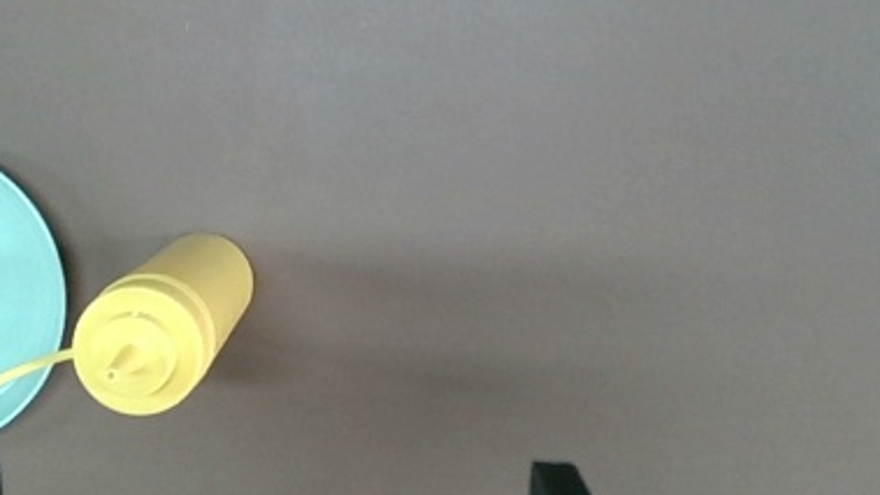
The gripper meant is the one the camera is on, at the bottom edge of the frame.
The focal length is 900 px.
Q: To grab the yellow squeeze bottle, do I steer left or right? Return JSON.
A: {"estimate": "left"}
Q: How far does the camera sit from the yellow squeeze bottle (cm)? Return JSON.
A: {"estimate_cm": 40.3}
